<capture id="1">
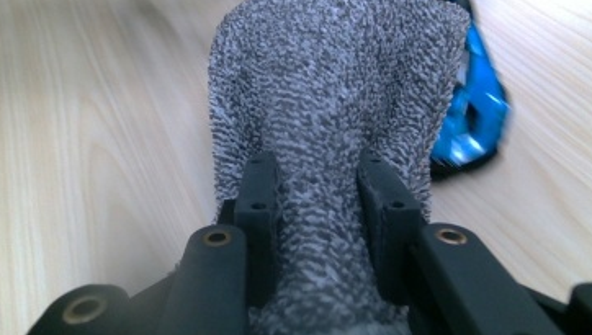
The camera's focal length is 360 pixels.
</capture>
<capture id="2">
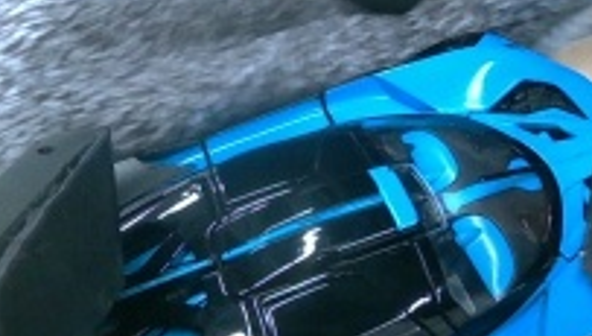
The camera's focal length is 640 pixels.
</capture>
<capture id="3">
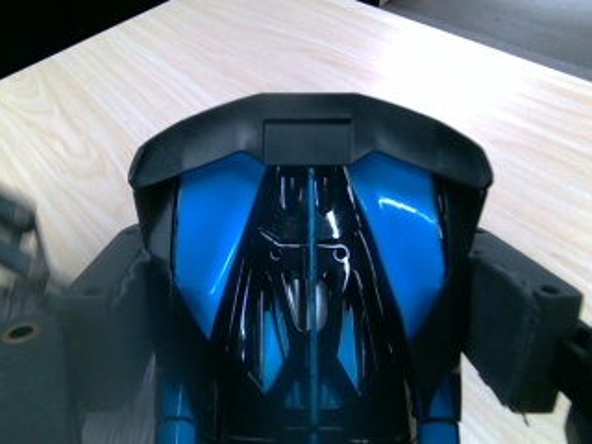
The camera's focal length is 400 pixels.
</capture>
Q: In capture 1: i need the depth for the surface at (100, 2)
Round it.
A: 27 cm
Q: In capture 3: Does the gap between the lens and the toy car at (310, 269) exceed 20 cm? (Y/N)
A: N
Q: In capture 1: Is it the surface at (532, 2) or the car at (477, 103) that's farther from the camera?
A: The surface at (532, 2)
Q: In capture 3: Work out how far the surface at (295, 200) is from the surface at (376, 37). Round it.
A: 39 cm
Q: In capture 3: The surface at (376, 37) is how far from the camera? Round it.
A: 42 cm
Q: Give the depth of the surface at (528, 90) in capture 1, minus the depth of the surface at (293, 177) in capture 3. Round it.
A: 12 cm
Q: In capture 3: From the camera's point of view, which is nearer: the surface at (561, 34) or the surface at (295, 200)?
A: The surface at (295, 200)
